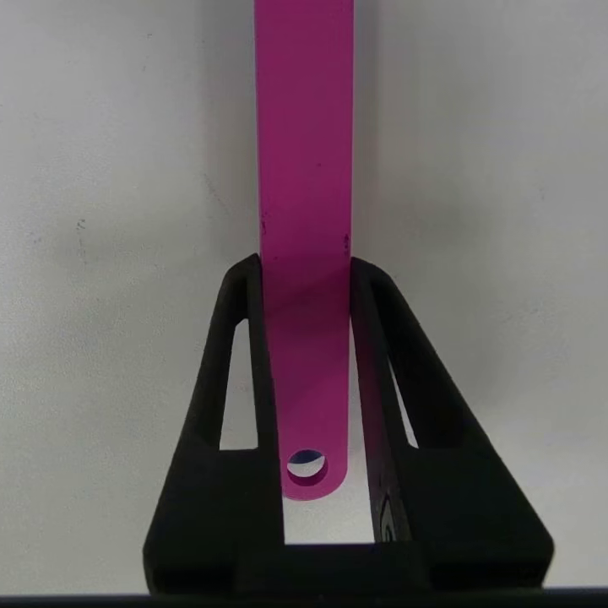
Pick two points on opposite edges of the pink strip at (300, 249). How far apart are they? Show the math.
Real size ≈ 1.8 cm
Edge pixels: (261, 249), (349, 249)
Size in pixels = 349 − 261 = 88 px
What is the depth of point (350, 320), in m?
0.117
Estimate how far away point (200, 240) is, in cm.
12.8
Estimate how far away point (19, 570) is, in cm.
14.7
